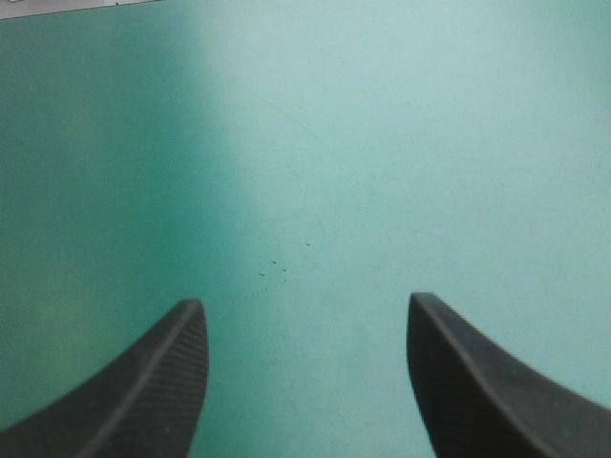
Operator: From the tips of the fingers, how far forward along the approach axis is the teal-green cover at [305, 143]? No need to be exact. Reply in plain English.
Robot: The fingertips would draw even with the teal-green cover at [305, 143] after a forward move of 31 cm.
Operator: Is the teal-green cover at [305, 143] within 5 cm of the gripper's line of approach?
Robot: Yep
